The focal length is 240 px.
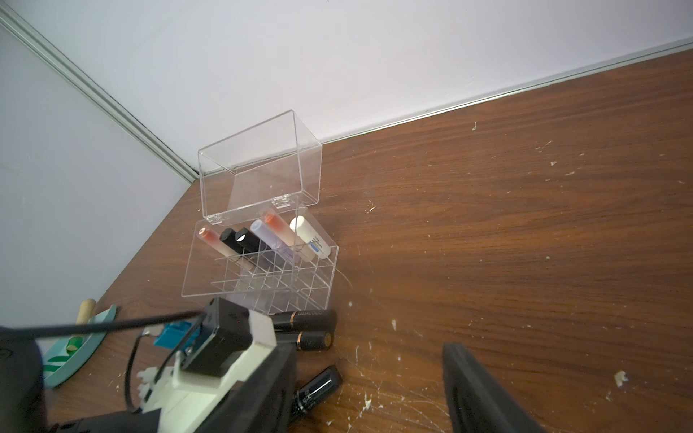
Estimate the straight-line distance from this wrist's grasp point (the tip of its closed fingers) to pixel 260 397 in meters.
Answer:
0.041

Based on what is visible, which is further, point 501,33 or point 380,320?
point 501,33

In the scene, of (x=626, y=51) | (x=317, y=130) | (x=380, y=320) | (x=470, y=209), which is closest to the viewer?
(x=380, y=320)

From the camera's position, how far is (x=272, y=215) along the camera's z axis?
298 millimetres

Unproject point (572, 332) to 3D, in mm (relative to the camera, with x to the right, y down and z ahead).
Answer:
(173, 87, 194)

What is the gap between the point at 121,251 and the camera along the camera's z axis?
63.5cm

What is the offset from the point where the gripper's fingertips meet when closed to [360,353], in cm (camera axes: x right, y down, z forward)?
(0.2, 8.2, 15.6)

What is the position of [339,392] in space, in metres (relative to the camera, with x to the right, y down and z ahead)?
(-0.018, 0.160, 0.236)

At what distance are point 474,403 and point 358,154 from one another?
0.444 meters

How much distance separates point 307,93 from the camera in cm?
50.5

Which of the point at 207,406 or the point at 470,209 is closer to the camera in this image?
the point at 207,406

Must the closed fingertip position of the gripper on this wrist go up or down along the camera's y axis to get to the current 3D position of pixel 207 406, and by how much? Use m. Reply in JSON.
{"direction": "down", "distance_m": 0.056}

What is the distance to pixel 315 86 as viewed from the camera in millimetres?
490

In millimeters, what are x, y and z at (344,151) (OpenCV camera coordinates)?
(-25, -126, 506)

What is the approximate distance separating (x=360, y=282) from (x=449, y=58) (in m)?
0.360

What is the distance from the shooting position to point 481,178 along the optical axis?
1.063 ft

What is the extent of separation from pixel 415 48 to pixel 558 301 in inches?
15.11

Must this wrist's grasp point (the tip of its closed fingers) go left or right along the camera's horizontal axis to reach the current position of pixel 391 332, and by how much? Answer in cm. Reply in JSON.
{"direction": "right", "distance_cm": 3.5}

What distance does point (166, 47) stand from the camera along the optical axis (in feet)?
1.639

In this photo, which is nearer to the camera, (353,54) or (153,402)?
(153,402)

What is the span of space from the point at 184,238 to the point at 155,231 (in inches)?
7.29

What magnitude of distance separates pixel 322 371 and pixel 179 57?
630 millimetres

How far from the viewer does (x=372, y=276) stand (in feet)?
0.984

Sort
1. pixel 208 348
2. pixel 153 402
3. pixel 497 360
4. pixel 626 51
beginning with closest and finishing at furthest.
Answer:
pixel 208 348 < pixel 153 402 < pixel 497 360 < pixel 626 51

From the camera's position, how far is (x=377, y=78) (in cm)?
45.0

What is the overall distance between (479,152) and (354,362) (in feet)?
1.020

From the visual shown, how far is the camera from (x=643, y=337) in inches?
6.94
